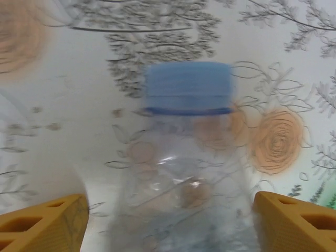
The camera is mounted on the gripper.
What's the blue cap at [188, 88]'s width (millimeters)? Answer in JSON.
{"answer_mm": 25}

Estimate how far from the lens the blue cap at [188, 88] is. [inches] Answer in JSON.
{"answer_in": 3.9}

